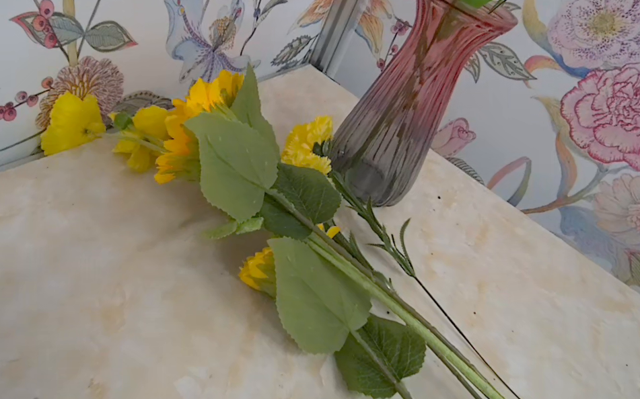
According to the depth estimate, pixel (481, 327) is 454 mm from the camera.
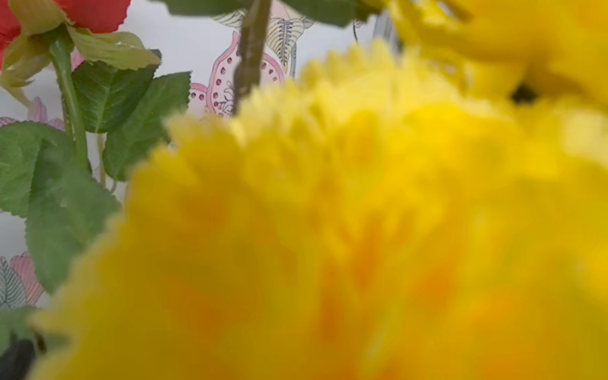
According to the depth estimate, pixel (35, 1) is 138 mm from the camera.
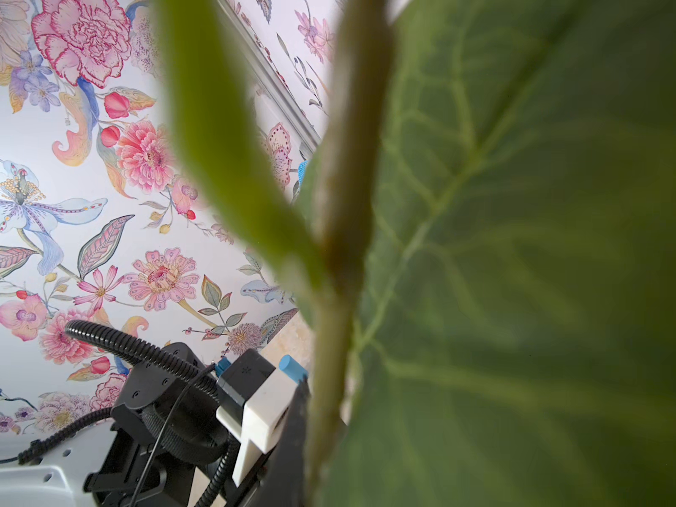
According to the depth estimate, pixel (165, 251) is 625 mm from the camera.
